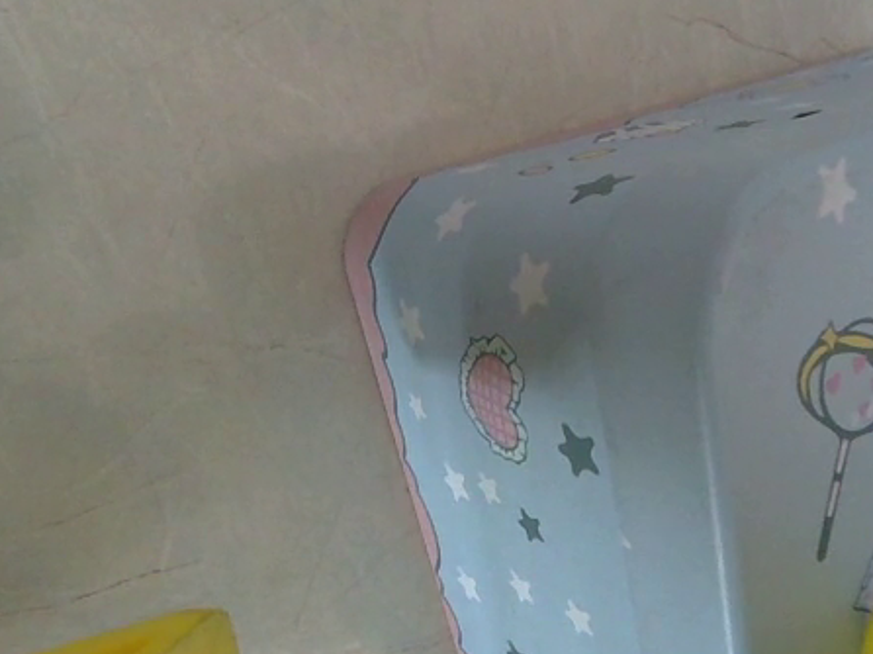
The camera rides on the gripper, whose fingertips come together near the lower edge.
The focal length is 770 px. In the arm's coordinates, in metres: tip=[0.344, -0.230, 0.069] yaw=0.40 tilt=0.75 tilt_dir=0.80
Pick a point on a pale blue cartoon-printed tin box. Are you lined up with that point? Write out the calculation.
Pale blue cartoon-printed tin box: at (750, 365)
Where the gripper would land if lowered vertically: (547, 647)
Gap right in the image ~ 0.000 m
Gap up in the image ~ 0.039 m
Image right, in the arm's axes = (cos(yaw), sin(yaw)) = (cos(0.40), sin(0.40)) = (0.921, 0.389)
Image up, in the arm's axes = (-sin(yaw), cos(yaw)) = (-0.389, 0.921)
Move = gap right * image right + gap up * image up = 0.000 * (0.921, 0.389) + 0.039 * (-0.389, 0.921) = (-0.015, 0.036) m
Goal = tip + move = (0.344, -0.230) + (-0.015, 0.036) = (0.329, -0.194) m
Length of the move = sqrt((-0.015)**2 + 0.036**2) = 0.039 m
Lined up (within 0.02 m)? 0.039 >= 0.02, so no
